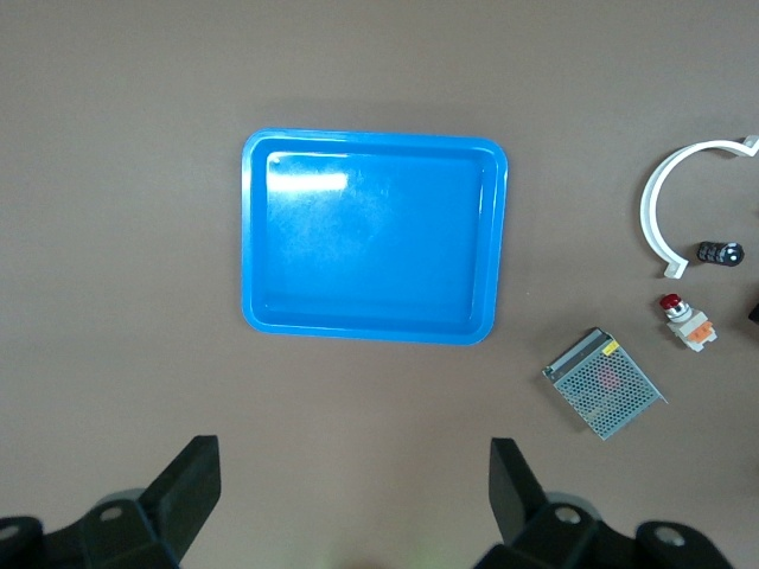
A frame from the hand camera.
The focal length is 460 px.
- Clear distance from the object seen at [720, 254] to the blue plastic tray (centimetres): 26.7
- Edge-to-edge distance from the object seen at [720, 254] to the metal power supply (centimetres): 15.3
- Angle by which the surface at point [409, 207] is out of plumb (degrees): 90
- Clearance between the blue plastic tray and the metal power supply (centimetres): 10.1
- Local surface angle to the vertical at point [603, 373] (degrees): 86
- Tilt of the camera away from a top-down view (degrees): 9
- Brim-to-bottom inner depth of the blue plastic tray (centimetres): 2.9
